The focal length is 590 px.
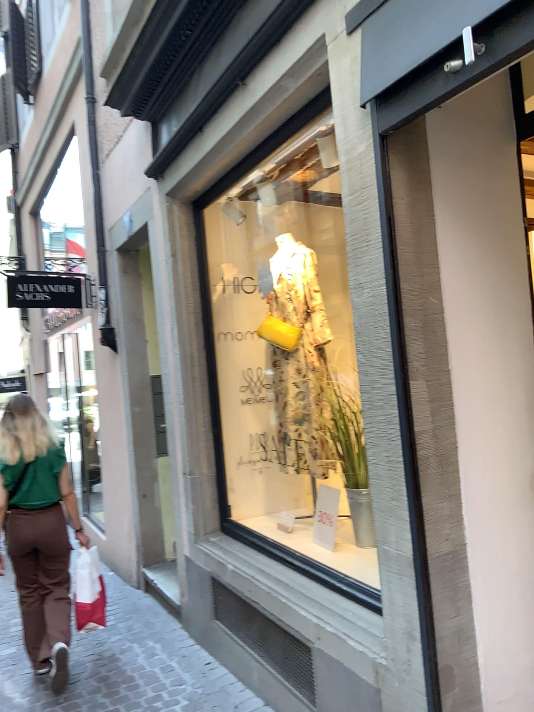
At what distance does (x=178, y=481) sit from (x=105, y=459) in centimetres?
151

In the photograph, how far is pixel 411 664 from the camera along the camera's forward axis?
1820mm

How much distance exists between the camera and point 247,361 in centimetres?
378

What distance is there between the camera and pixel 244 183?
3.23 metres

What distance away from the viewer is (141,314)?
191 inches

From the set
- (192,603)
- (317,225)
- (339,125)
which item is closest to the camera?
(339,125)

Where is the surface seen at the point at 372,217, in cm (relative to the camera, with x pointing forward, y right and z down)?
(184, 32, -42)

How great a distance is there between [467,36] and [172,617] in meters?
3.78

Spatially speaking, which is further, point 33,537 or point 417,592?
point 33,537

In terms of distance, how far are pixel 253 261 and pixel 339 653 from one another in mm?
2338

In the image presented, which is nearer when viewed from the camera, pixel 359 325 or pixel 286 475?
pixel 359 325

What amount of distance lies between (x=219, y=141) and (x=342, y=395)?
1393 millimetres

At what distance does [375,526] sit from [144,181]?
2.92 metres

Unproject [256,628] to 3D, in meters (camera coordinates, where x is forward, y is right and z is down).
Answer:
(2.89, -0.06, 1.34)

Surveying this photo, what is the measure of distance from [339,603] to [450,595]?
60 cm

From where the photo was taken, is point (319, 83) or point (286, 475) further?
point (286, 475)

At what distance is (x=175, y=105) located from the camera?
3291 mm

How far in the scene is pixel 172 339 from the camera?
141 inches

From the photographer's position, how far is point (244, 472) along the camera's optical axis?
12.3 feet

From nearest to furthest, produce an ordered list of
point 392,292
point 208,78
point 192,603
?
point 392,292 → point 208,78 → point 192,603

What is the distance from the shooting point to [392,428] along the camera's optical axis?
71.6 inches

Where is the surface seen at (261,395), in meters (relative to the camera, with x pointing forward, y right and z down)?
(3.83, -0.04, 0.26)

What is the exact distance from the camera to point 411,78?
160 cm
